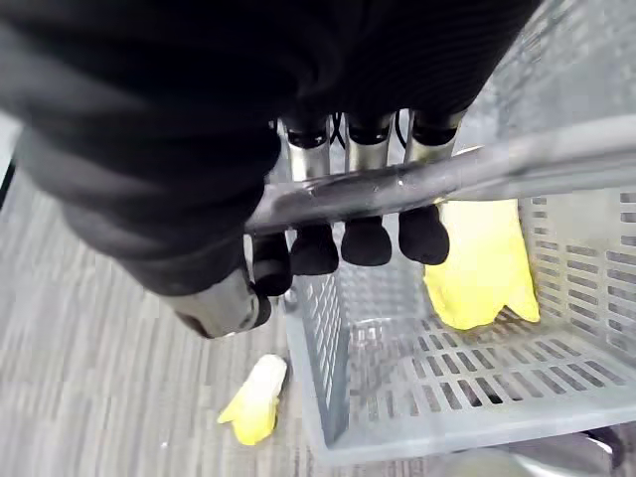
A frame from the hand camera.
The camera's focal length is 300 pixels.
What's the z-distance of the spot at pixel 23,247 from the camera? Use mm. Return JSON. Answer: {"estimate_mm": 1236}
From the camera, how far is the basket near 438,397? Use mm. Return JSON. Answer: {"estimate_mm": 235}
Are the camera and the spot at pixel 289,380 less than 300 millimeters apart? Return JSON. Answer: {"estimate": false}
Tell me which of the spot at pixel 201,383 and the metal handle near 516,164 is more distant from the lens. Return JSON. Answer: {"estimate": "spot at pixel 201,383"}
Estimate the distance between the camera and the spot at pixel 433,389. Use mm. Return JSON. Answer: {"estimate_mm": 245}
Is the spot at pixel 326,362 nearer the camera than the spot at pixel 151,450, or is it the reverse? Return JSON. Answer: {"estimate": "spot at pixel 326,362"}
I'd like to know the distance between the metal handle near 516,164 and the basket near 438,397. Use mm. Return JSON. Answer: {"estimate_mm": 210}
